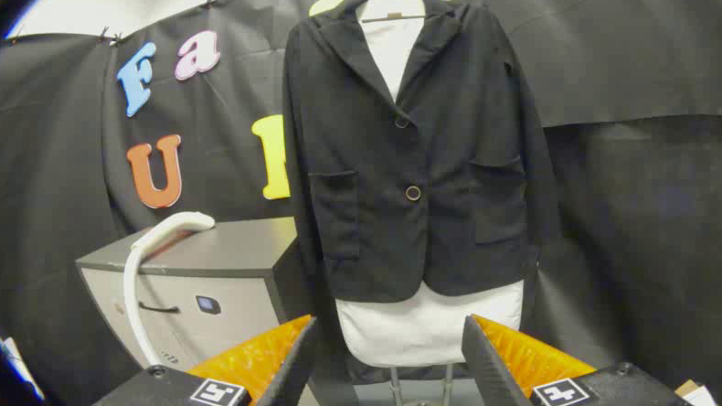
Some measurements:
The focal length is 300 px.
Prompt: How far away from the viewer does the spot at (265, 107) sit?
A. 250mm B. 1811mm C. 484mm D. 936mm
Response: D

Prompt: What's the camera depth reading for the jacket @ (416, 145)?
A. 293mm B. 461mm
Response: B

Prompt: Which has the lower depth value, the white mannequin @ (429, 324) or the grey cabinet @ (206, 284)?
A. the white mannequin B. the grey cabinet
Response: B

Prompt: How much distance lies between the jacket @ (416, 145) and the grey cabinet @ (206, 284), point to point?
A. 427mm B. 908mm
Response: A

